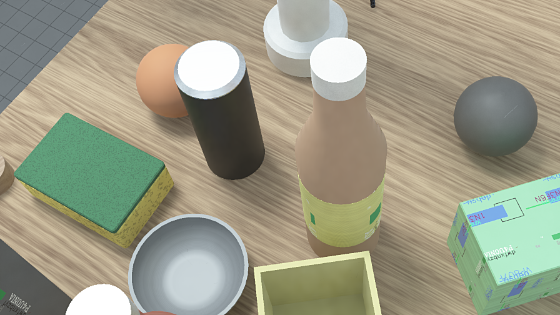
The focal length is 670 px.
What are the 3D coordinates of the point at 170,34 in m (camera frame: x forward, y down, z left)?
(0.676, -0.125, 0.111)

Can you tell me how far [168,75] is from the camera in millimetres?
571

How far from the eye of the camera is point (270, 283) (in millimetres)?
479

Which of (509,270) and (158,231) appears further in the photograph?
(158,231)

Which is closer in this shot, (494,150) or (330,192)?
(330,192)

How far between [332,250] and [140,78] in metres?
0.226

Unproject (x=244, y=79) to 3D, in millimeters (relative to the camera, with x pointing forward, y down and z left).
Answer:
(483, -56, 26)

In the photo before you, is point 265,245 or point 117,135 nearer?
point 265,245

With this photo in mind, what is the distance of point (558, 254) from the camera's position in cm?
44.9

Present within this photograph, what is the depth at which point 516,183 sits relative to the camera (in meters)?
0.560

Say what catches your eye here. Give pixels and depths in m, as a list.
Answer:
- bowl (189, 267): 0.546 m
- can (221, 107): 0.485 m
- ball (495, 116): 0.523 m
- bottle (340, 154): 0.401 m

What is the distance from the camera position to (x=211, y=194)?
582 millimetres

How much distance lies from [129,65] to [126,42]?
0.030 meters

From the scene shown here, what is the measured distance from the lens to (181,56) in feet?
1.605

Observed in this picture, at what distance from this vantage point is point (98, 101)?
0.643m

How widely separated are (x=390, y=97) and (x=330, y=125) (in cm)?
24.5

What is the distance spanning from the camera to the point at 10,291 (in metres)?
0.444

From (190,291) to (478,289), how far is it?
223 mm
